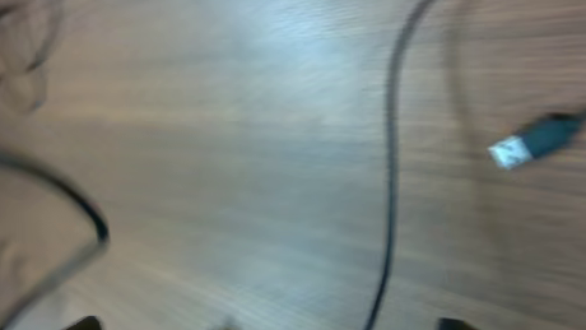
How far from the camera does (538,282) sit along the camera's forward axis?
0.202 metres

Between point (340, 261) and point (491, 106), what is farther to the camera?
point (340, 261)

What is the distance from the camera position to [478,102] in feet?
0.676

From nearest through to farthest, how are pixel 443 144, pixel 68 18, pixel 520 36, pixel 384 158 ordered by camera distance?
pixel 520 36 < pixel 443 144 < pixel 384 158 < pixel 68 18

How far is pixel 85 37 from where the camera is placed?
39.5 centimetres

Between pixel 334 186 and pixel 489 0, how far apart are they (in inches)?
5.00

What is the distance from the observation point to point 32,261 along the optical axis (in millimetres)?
571

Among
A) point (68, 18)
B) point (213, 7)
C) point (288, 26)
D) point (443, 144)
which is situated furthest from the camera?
point (68, 18)

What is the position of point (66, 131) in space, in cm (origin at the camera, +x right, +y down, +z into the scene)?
(-25.0, -3.7, 44.7)

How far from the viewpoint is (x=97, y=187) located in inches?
16.87

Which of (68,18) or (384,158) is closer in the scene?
(384,158)

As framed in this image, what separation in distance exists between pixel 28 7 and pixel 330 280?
17.49 inches

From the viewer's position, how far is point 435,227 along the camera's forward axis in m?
0.227

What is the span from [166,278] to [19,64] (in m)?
0.326

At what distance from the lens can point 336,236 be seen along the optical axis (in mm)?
265

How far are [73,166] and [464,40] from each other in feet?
1.357

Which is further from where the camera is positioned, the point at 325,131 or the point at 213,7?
the point at 213,7

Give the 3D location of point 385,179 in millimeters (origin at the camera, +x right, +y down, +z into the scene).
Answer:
(53, 8, 240)

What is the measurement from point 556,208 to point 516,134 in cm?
3.8

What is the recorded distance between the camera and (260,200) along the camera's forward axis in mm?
297

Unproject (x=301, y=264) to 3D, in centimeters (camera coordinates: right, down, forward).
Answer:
(0.6, 6.9, 28.5)

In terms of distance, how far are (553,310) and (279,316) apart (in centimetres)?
17.7

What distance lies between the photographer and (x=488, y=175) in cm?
20.8
